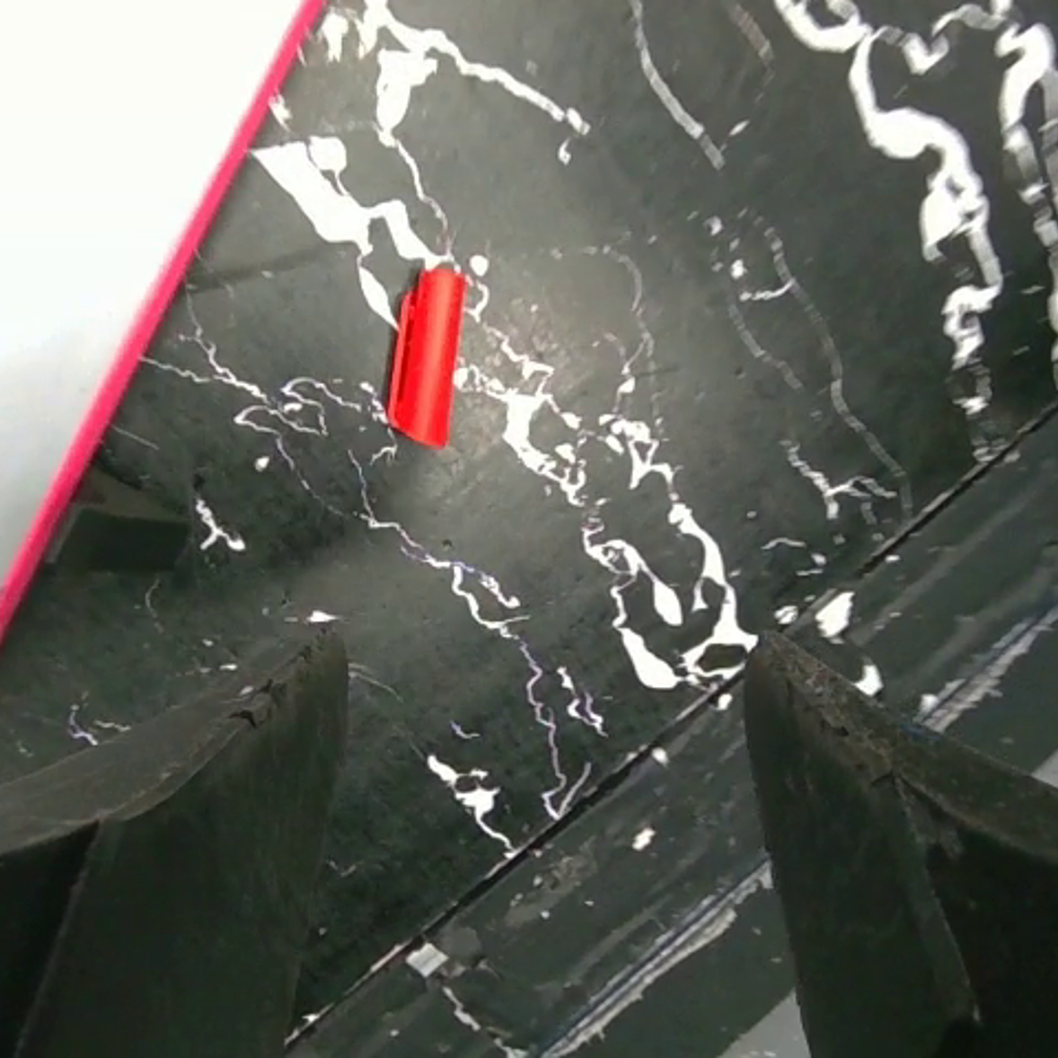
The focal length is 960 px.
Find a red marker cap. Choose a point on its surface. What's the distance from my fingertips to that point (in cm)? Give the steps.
Where the fingertips would meet: at (540, 652), depth ≈ 14.9 cm
Red marker cap: at (433, 303), depth ≈ 22.6 cm
Ahead = object depth − fingertip depth = 22.6 − 14.9 = 7.7 cm
Right of the fingertips ≈ -2.7 cm
Down from the fingertips ≈ -7.3 cm
Distance = √(ahead² + right² + down²) = √(7.7² + (-2.7)² + (-7.3)²) = 10.9 cm
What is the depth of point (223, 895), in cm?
9.3
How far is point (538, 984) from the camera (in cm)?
30.3
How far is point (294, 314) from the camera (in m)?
0.224
